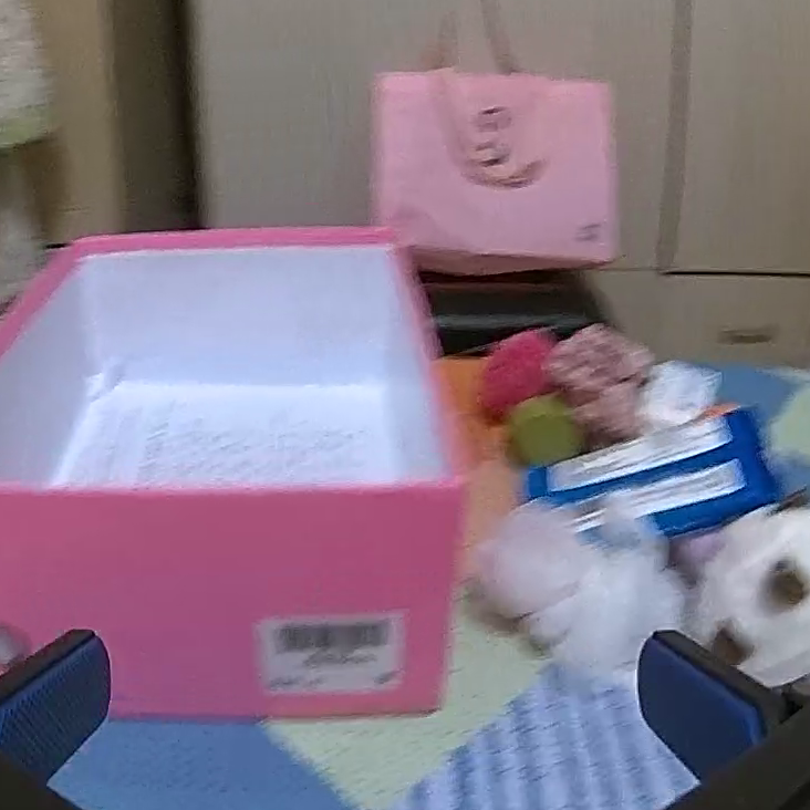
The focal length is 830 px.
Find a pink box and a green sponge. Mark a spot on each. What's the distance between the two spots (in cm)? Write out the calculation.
Pink box: at (199, 448), depth ~ 47.9 cm
Green sponge: at (543, 428), depth ~ 44.6 cm
Difference across the image ~ 19.5 cm
Depth difference = 47.9 - 44.6 = 3.3 cm
Straight-line distance = sqrt(difference across the image**2 + depth difference**2) = sqrt(19.5**2 + 3.3**2) = 19.8 cm
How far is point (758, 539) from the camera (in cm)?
29.8
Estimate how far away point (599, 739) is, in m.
0.30
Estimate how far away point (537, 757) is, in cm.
29.0
